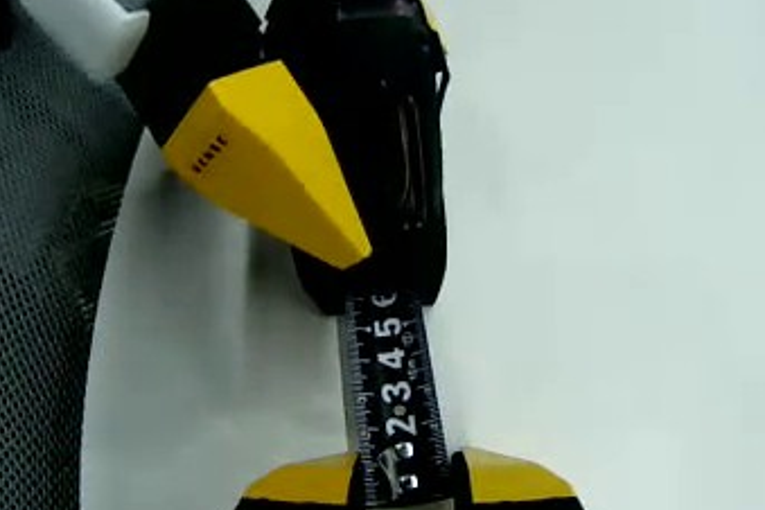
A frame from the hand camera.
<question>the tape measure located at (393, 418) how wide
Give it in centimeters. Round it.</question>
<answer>2 cm</answer>
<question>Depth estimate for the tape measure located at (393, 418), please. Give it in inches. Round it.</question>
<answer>5 in</answer>
